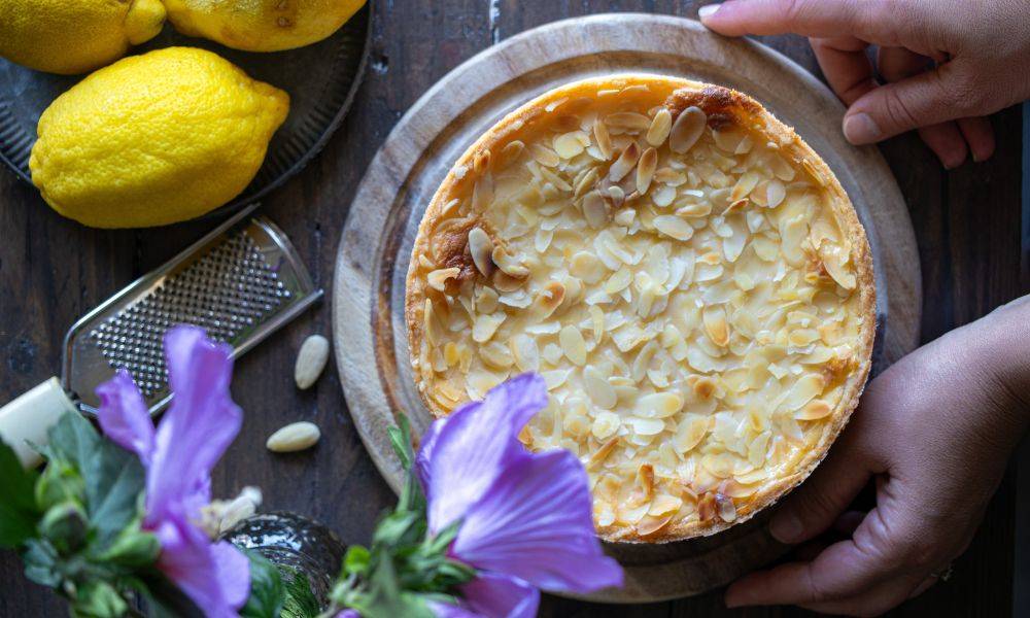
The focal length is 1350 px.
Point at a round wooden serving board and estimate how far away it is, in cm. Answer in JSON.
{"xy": [506, 93], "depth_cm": 57.5}
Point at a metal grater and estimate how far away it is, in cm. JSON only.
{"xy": [197, 295], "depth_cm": 57.1}
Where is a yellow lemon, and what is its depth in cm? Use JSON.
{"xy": [155, 140], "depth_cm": 51.5}
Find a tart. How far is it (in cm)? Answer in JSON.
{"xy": [652, 297], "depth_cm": 53.7}
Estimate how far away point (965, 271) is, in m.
0.582
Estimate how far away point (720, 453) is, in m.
0.538
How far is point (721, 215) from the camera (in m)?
0.538
